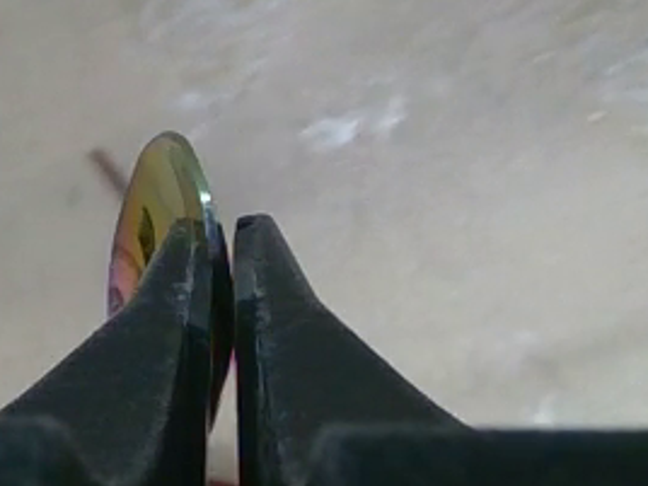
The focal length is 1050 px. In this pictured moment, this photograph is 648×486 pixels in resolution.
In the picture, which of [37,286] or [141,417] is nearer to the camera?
[141,417]

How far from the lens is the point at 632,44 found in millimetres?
352

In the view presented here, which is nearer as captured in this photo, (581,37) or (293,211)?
(581,37)

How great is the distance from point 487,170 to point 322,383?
0.297 meters

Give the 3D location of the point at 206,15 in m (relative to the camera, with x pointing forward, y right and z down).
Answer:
(0.445, -0.051, -0.098)

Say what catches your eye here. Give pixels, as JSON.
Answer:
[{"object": "fork", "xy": [170, 199]}]

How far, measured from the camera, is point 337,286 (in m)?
0.407

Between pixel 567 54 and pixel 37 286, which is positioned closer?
pixel 567 54

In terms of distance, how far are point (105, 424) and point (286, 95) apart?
1.152 ft

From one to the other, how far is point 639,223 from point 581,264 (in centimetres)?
2.3

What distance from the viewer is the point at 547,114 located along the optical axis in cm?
36.6

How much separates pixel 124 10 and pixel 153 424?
416mm

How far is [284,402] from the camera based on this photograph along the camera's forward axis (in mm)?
85

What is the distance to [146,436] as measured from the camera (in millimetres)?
76

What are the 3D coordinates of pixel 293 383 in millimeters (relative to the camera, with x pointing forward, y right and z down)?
(89, -3, 11)

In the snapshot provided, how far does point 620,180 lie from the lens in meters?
0.354

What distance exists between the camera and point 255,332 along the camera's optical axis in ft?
0.331

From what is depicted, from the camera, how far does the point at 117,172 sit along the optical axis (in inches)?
18.46
